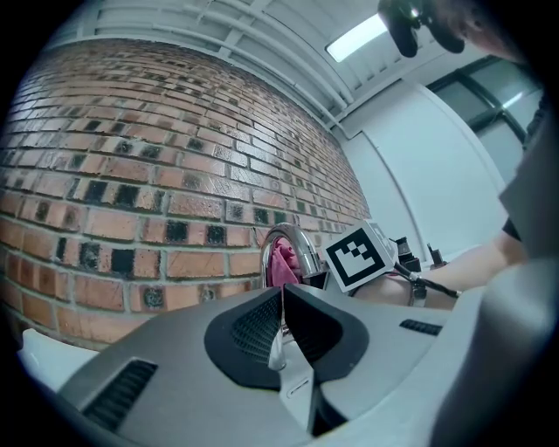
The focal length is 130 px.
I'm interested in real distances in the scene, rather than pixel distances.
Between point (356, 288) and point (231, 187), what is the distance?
0.34 m

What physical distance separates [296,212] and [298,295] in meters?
0.39

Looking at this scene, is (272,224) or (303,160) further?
(303,160)

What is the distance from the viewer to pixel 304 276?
12.7 centimetres

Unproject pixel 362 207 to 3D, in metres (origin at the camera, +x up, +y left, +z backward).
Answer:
(0.147, -0.791, -1.153)

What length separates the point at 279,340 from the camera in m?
0.19

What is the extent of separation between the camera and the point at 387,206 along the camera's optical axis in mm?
1165

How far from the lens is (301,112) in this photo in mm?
1073

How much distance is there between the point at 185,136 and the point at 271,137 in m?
0.37

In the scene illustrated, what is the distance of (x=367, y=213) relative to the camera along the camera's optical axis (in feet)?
3.94

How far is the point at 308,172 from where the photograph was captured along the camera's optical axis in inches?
25.06

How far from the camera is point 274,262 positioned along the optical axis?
22.5 centimetres

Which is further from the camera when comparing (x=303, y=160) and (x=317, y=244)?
(x=303, y=160)

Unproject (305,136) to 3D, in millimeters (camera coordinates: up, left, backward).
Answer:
(604, -169, -821)

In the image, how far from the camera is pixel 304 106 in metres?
1.28

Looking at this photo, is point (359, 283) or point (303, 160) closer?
point (359, 283)

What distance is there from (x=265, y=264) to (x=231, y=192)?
20.7cm
